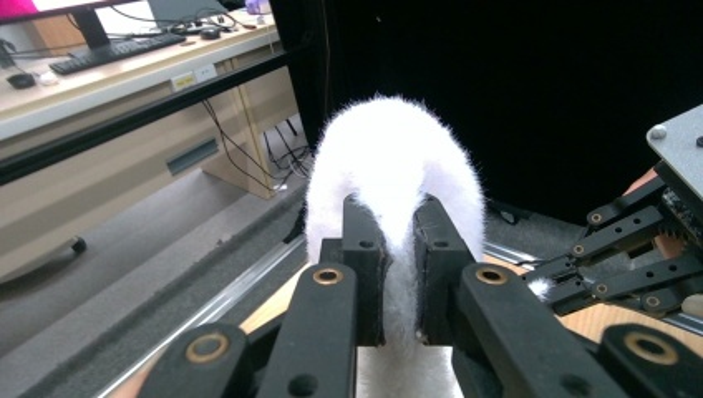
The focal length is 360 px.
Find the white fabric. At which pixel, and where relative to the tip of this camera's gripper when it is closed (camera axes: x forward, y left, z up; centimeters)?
(398, 178), offset (-0.9, -0.3, 1.2)

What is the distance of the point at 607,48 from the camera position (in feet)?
3.056

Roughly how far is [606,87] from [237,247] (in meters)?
1.344

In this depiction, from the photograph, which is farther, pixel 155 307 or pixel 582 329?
pixel 155 307

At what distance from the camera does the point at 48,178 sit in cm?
102.0

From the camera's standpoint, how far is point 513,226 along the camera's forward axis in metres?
1.377

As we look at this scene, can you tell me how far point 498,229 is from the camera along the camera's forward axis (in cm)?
137.8

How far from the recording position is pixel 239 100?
141.5 cm

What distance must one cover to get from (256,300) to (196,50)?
87.3cm

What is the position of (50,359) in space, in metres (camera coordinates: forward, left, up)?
(1.122, 0.943, -0.506)

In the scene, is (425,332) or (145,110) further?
(145,110)

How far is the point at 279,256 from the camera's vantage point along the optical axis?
1.375 meters

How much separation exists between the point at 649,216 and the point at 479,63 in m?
1.066

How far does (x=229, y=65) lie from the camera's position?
130.0cm

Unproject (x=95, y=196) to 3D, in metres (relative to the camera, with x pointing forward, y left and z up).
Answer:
(1.125, 0.805, 0.006)

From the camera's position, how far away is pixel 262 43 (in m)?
1.356

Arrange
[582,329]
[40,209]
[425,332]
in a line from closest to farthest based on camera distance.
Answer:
[425,332] < [582,329] < [40,209]

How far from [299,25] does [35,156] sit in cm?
78.2
